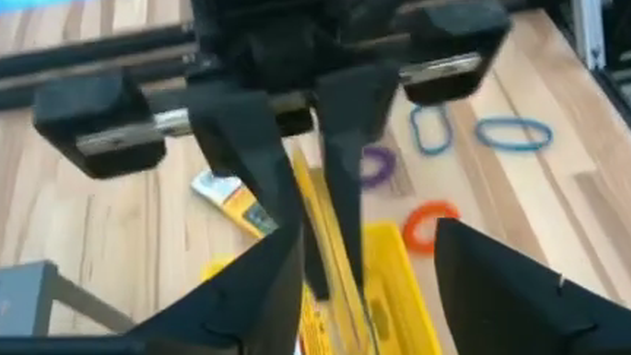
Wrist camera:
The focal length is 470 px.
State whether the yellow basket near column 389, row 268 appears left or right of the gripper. right
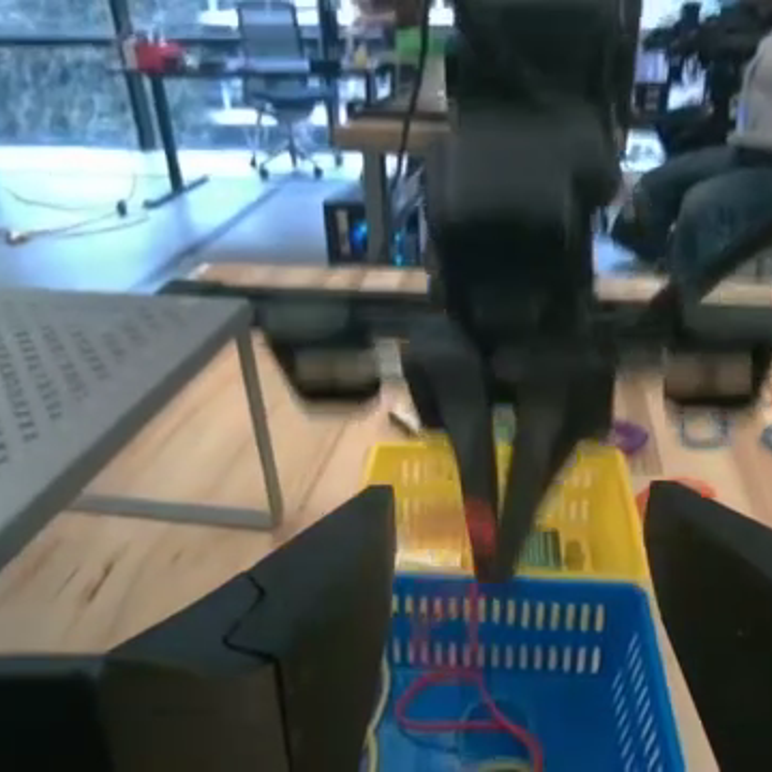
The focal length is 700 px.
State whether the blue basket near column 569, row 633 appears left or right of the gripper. right
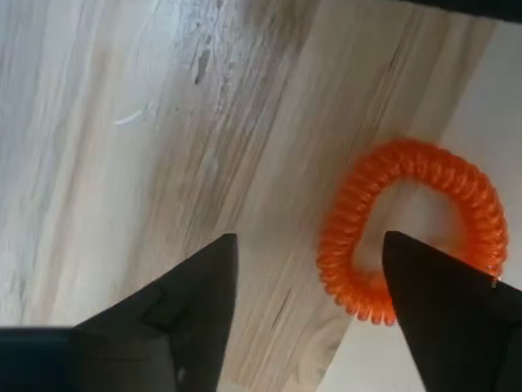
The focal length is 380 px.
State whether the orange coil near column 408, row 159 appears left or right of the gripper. right
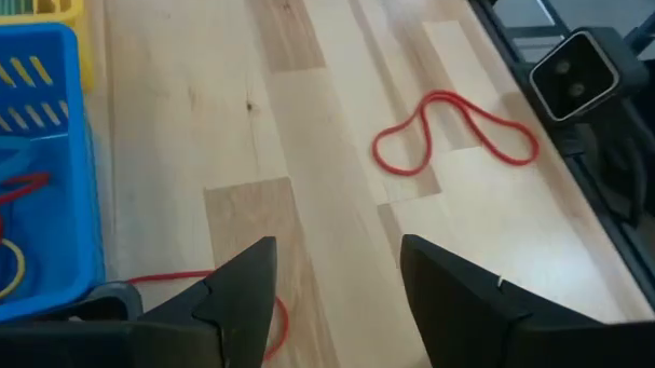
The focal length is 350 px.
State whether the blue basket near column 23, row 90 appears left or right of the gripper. left
